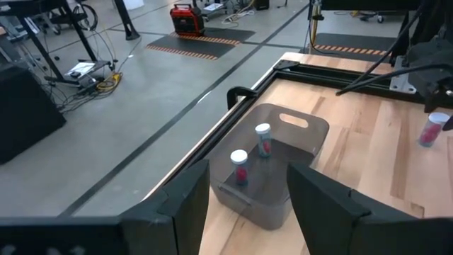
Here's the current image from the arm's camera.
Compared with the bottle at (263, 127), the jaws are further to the left in the image.
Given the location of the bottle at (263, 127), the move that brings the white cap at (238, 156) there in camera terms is 48 mm to the right, 47 mm up and 41 mm forward.
